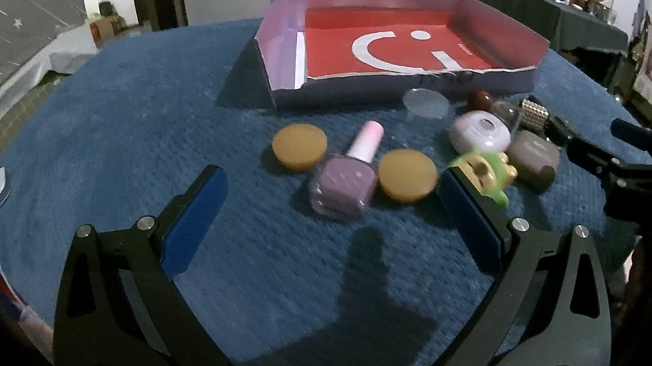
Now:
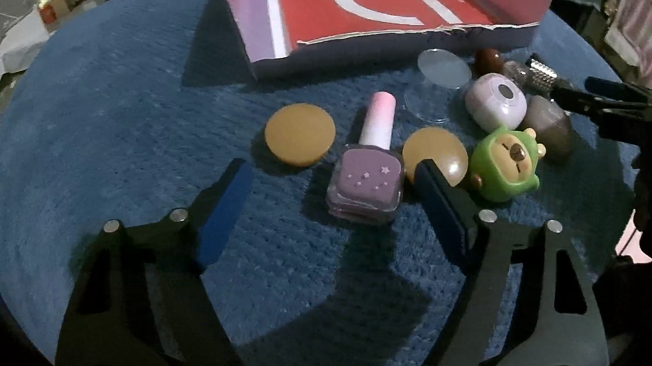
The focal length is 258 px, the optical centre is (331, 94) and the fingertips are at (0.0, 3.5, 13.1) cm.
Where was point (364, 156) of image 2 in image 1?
[344, 163]
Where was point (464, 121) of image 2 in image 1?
[446, 151]
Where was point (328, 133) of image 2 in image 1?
[320, 146]
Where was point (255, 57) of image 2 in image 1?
[275, 88]
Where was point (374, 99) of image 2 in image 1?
[364, 126]
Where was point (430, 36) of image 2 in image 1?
[420, 78]
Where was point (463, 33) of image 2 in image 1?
[453, 76]
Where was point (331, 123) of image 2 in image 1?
[325, 140]
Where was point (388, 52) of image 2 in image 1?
[385, 92]
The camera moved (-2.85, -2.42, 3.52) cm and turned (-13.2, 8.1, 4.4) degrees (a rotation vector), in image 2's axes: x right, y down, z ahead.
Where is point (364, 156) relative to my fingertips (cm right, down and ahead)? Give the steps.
In image 1: (344, 163)
Lens distortion: small
Without the rotation = (344, 163) rotated by (13.2, -8.1, -4.4) degrees = (310, 102)
Disparity in x = 310 - 364 = -54 px
Pixels from centre = 310 - 331 = -21 px
Depth = (focal length × move right - pixels from centre × move ahead) / disparity = (258 × (-2.85) - (-21) × 3.52) / (-54) = (-735.3 - (-73.92)) / (-54) = -661.38 / (-54) = 12.2 cm
Right of the camera = (x - centre x) × depth / focal length = (364 - 331) × 12.2 / 258 = 1.6 cm
Down from the camera = (y - centre y) × depth / focal length = (156 - 94) × 12.2 / 258 = 2.9 cm
Offset = (right, down, depth) - fingertips = (1.6, 2.9, 12.2) - (0.0, 3.5, 13.1) = (1.6, -0.6, -0.9) cm
Between the fingers? yes
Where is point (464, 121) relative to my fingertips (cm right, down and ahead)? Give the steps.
In image 1: (446, 151)
Lens distortion: noticeable, but triangulation still works here
Without the rotation = (446, 151) rotated by (13.2, -8.1, -4.4) degrees = (404, 82)
Disparity in x = 404 - 464 = -60 px
Pixels from centre = 404 - 331 = 73 px
Depth = (focal length × move right - pixels from centre × move ahead) / disparity = (258 × (-2.85) - 73 × 3.52) / (-60) = (-735.3 - 256.96) / (-60) = -992.26 / (-60) = 16.5 cm
Right of the camera ≈ 9.5 cm
Down from the camera ≈ 1.9 cm
Offset = (right, down, depth) - fingertips = (9.5, 1.9, 16.5) - (0.0, 3.5, 13.1) = (9.5, -1.6, 3.4) cm
Between the fingers? no
